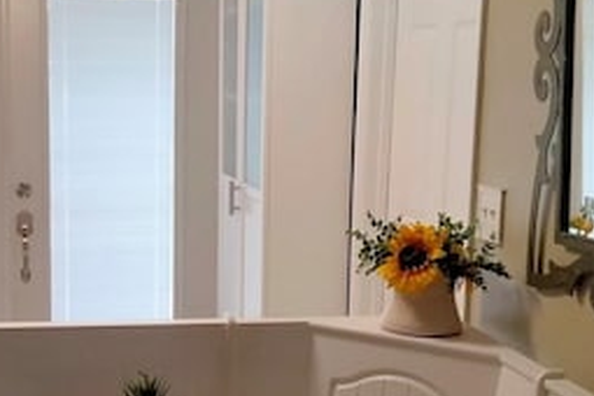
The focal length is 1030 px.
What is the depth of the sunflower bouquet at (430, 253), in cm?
259.6
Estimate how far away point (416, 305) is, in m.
2.60
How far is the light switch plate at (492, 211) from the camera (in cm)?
272.9
